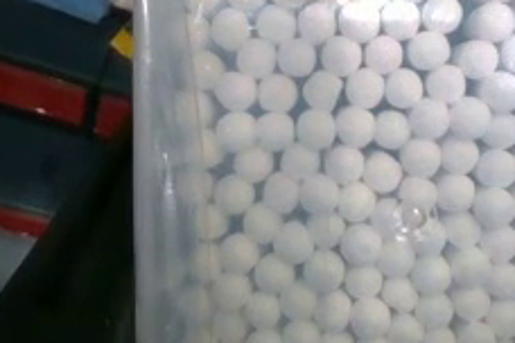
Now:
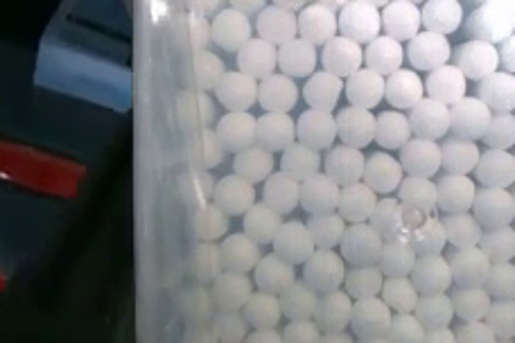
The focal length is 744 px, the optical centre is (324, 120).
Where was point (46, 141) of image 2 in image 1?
out of view
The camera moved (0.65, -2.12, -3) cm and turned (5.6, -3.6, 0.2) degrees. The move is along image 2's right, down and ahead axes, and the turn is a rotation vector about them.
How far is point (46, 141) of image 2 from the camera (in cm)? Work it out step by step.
Match in image 1: out of view, so can't triangulate
Estimated depth ≈ 69.9 cm
